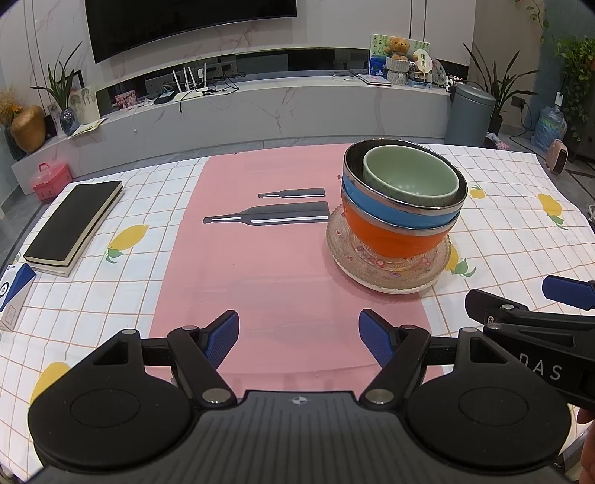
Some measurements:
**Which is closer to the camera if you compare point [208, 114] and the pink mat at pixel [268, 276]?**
the pink mat at pixel [268, 276]

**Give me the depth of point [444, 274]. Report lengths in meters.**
0.300 m

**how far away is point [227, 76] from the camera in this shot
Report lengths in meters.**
1.354 m

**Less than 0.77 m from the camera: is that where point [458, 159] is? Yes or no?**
yes

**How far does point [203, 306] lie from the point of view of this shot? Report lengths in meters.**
0.282 m

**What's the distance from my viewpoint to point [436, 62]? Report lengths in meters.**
1.301 m

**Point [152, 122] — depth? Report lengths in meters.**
1.279 m

